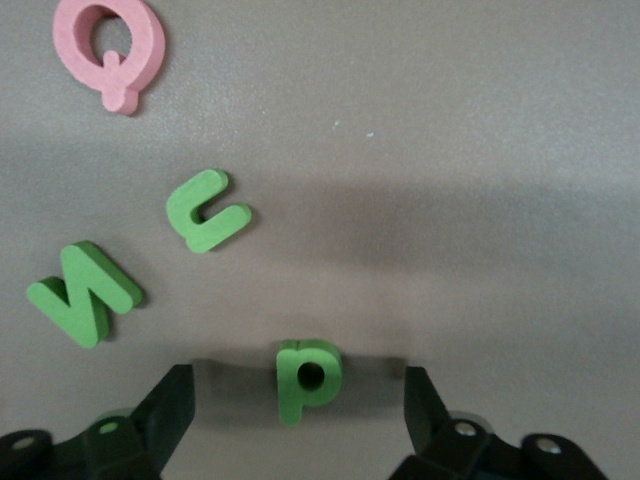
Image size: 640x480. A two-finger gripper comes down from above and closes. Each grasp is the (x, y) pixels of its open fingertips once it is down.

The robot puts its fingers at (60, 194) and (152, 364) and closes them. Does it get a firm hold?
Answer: Yes

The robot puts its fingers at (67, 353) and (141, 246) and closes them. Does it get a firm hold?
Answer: Yes

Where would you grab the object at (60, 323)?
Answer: [[49, 336], [134, 245]]

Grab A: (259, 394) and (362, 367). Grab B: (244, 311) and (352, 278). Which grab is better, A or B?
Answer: A

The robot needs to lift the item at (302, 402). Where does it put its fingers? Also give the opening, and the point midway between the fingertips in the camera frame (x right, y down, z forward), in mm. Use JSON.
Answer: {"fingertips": [[252, 379], [370, 380]], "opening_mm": 47, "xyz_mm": [-5, 53, 152]}

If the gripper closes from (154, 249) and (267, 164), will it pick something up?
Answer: Yes

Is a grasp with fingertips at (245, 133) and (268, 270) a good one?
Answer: No

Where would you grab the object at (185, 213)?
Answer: [[159, 245], [263, 172]]

